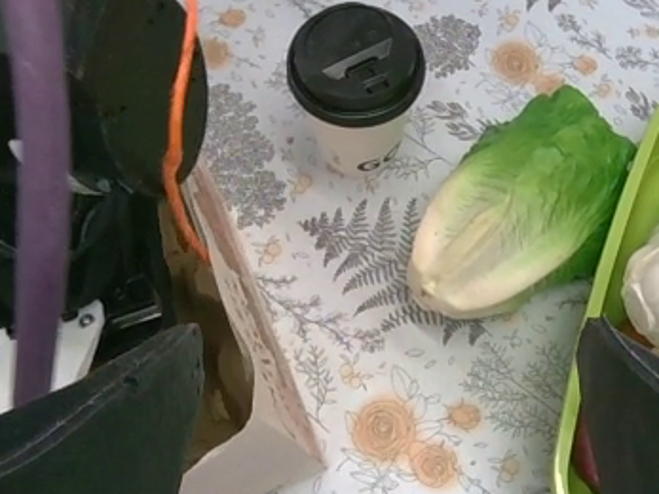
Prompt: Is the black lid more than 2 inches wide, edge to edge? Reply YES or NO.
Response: YES

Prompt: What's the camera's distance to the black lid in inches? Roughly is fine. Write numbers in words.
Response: Nineteen inches

